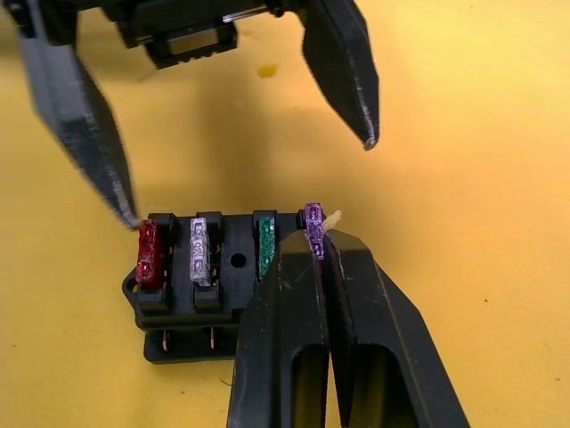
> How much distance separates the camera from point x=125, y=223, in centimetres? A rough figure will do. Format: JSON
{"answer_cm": 10}
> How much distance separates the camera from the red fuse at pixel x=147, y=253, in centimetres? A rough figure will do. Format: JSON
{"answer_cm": 11}
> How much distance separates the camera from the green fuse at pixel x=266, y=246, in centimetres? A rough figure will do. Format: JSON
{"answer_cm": 12}
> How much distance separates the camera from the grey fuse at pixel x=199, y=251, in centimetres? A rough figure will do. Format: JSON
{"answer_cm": 11}
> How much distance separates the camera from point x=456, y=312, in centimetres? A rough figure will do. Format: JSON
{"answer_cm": 13}
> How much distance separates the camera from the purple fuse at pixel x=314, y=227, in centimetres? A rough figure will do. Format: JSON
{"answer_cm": 10}
